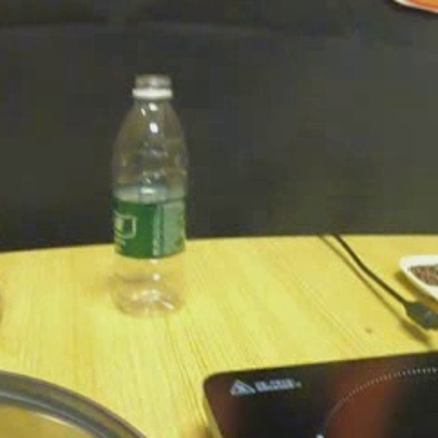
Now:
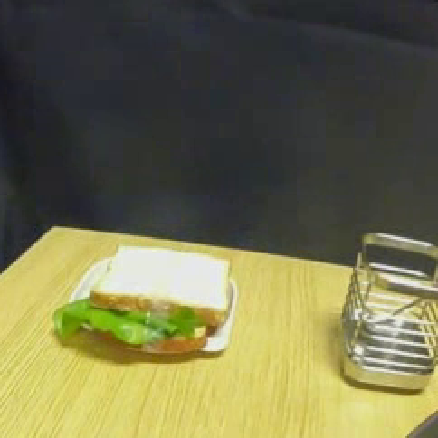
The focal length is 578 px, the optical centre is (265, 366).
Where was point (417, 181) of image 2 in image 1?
[30, 157]
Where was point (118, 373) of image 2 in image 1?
out of view
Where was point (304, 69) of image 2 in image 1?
out of view
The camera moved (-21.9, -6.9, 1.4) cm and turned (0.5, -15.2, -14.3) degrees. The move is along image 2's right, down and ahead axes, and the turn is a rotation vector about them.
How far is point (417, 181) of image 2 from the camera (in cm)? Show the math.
Same point in image 1: (30, 157)
Lens distortion: too large to triangulate
Depth ≈ 65.4 cm
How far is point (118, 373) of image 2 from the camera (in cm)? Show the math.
Same point in image 1: out of view, so can't triangulate
Depth ≈ 40.1 cm
